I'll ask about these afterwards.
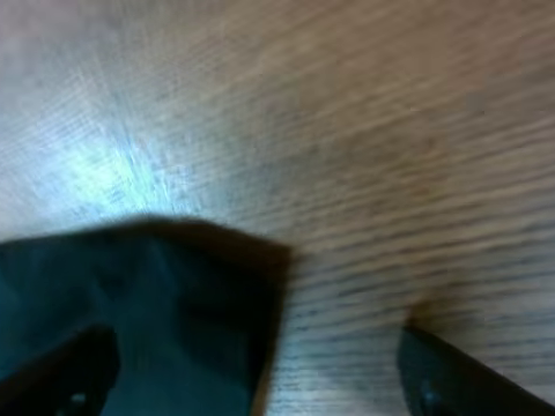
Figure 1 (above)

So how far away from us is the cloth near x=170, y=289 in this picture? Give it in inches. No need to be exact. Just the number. 5
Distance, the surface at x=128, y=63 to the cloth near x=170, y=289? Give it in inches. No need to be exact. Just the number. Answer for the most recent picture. 3
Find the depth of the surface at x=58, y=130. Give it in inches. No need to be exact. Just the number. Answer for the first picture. 5
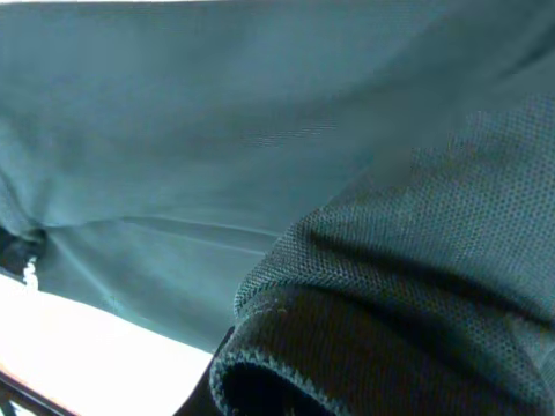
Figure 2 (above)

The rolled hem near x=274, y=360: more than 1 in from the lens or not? yes
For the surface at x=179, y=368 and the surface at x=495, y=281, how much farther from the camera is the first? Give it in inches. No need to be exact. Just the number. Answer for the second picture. 6
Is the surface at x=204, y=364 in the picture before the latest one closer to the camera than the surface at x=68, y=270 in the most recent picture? yes
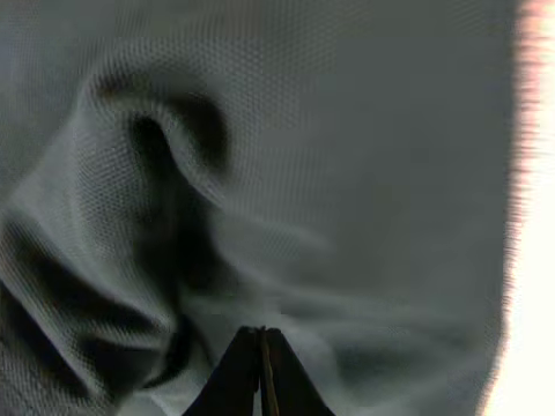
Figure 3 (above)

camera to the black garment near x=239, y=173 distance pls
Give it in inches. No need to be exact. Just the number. 4
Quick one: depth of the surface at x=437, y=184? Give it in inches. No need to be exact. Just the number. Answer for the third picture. 4
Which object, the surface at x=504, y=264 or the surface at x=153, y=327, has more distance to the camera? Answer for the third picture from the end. surface at x=153, y=327
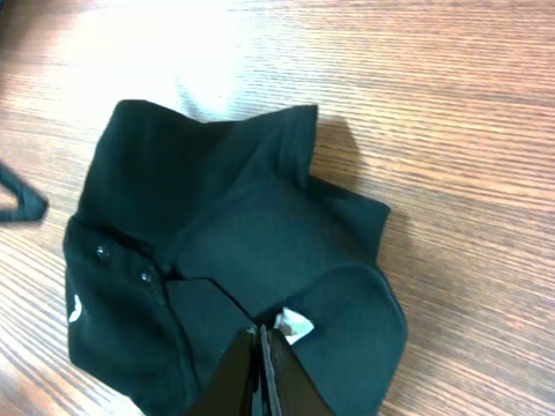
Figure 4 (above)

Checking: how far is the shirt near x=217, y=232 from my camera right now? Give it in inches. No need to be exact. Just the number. 9
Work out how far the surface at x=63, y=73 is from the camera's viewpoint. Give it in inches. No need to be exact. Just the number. 13
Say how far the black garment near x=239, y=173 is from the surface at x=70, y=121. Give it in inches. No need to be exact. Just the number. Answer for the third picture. 2
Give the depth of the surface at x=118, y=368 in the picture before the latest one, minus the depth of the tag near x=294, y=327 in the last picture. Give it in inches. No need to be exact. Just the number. -3
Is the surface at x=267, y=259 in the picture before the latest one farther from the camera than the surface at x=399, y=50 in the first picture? yes
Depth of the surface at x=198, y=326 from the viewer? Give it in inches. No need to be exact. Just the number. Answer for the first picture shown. 5
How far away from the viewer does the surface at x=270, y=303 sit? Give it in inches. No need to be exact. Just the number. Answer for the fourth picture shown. 8
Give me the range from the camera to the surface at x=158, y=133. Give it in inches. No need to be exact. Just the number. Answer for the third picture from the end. 6
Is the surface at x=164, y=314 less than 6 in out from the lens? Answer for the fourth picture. no
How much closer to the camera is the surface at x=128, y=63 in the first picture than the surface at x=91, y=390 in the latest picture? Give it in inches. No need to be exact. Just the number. 7
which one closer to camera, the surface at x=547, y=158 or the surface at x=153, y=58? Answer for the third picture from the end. surface at x=547, y=158
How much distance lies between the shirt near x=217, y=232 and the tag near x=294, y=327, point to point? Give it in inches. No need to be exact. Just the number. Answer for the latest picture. 3
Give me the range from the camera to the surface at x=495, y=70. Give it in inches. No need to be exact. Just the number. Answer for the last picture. 8
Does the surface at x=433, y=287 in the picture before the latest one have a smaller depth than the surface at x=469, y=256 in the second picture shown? no
